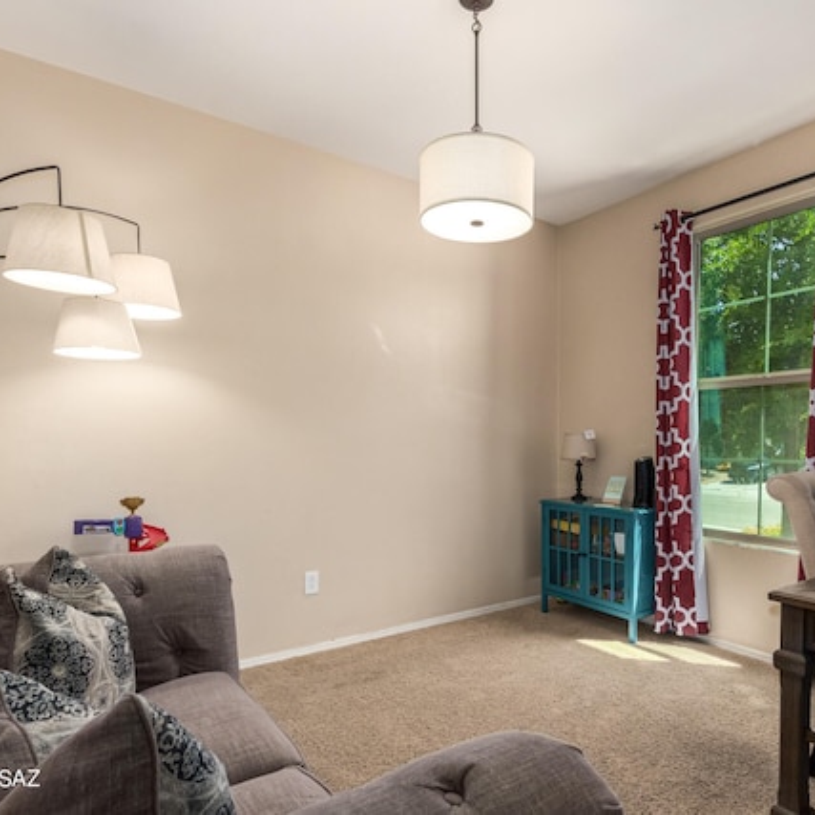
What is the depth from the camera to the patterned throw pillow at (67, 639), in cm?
132.5
